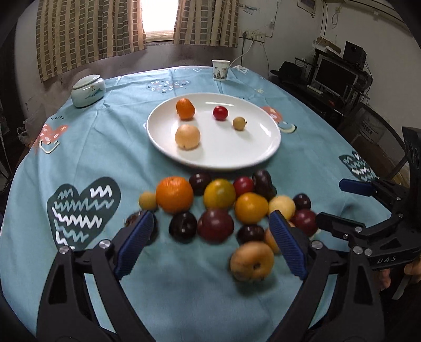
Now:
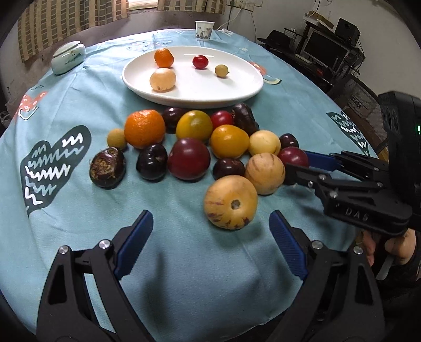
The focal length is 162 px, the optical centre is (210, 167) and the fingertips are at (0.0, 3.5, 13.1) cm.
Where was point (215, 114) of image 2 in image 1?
[237, 181]
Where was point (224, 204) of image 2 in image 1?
[247, 266]
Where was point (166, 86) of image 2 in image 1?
[191, 145]
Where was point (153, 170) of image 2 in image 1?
[185, 236]
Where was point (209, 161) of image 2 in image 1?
[233, 227]
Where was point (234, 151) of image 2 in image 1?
[255, 219]
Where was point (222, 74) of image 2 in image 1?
[241, 127]
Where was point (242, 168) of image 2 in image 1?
[263, 233]
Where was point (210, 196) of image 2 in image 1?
[236, 258]
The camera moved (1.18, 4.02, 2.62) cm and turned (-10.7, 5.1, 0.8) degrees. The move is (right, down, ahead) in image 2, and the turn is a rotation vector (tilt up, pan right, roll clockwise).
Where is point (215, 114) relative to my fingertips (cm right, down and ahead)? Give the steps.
Same point in image 1: (237, 181)
Lens distortion: small
With the camera's turn undone = (237, 181) rotated by (10.7, -5.1, -0.8) degrees = (222, 150)
Shift in y = 150 − 114 = 36 px
Pixels from centre = 150 − 167 = -17 px
Depth = (focal length × move down − pixels from centre × move ahead) / shift = (162 × 4.02 − (-17) × 2.62) / 36 = (651.24 − (-44.54)) / 36 = 695.78 / 36 = 19.3 cm
Right of the camera ≈ 0.6 cm
Down from the camera ≈ -6.5 cm
Offset = (right, down, depth) − fingertips = (0.6, -6.5, 19.3) − (0.0, 3.5, 13.1) = (0.6, -10.0, 6.2) cm
Between the fingers? no
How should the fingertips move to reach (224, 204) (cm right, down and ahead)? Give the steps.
Same point in image 1: (247, 266)
Lens distortion: too large to triangulate
Depth ≈ 12.1 cm
Right of the camera = (x − centre x) × depth / focal length = (224 − 210) × 12.1 / 162 = 1.0 cm
Down from the camera = (y − centre y) × depth / focal length = (204 − 167) × 12.1 / 162 = 2.8 cm
Offset = (right, down, depth) − fingertips = (1.0, 2.8, 12.1) − (0.0, 3.5, 13.1) = (1.0, -0.7, -1.0) cm
Between the fingers? yes
